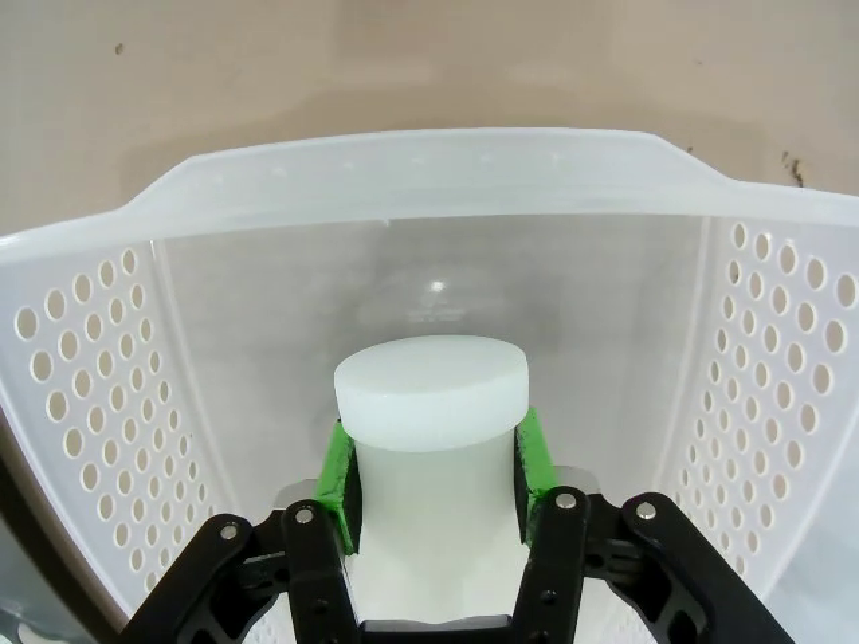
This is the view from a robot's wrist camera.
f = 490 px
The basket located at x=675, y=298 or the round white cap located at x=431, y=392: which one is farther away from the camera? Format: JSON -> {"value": "basket"}
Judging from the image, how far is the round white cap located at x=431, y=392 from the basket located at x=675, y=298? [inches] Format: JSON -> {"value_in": 3.6}
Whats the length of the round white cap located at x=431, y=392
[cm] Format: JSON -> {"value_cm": 5.2}
